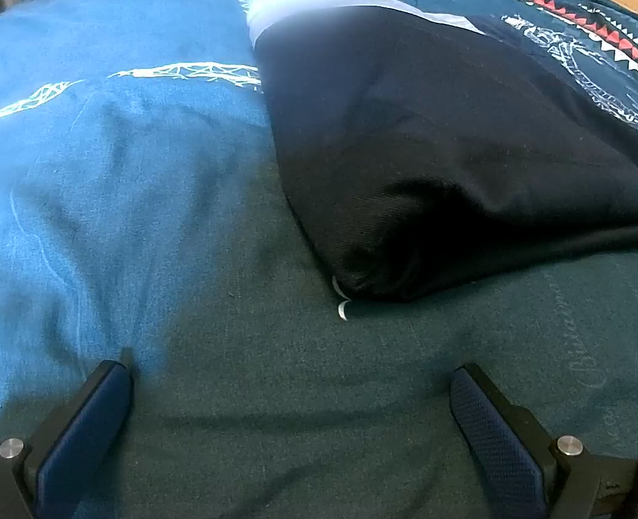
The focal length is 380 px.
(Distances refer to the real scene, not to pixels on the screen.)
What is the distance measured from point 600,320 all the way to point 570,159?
2.50 inches

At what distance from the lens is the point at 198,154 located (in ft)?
0.513

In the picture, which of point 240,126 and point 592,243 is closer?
point 592,243

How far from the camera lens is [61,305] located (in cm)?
9.8

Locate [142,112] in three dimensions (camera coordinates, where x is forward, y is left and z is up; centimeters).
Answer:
(17.7, 9.4, 8.0)

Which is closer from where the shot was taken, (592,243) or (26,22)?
(592,243)

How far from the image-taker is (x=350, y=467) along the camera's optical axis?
3.28 inches

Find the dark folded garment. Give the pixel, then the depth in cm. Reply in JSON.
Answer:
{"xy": [448, 157], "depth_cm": 11.0}

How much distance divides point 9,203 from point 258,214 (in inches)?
4.31

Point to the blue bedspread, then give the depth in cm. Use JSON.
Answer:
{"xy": [50, 218], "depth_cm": 11.8}

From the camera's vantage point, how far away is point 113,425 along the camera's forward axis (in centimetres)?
8.0

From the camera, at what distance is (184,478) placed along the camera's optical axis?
7.7cm

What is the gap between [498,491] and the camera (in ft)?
0.229

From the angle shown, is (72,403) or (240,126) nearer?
(72,403)

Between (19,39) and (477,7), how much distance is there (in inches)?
24.30

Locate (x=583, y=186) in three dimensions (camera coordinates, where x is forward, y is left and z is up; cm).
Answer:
(11.6, -10.1, 2.8)

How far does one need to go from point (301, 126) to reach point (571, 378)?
13.7 cm

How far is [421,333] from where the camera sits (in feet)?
0.355

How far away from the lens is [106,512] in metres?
0.067
